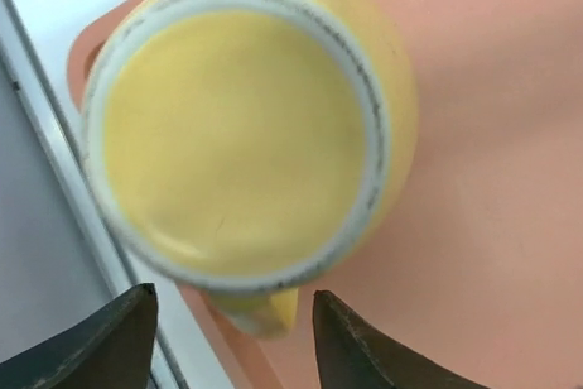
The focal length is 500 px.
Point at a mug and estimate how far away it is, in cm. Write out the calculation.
Pixel: (249, 139)
Edges: (125, 19), (373, 229)
Size in the image = √((373 - 125)² + (229 - 19)²) = 325 px
Physical size ≈ 5.8 cm
Distance from the camera = focal length · physical size / size in the image = 500 · 5.8 / 325 = 8.9 cm
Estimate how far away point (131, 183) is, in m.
0.09
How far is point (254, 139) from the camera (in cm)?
8.7
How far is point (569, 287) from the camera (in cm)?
18.7
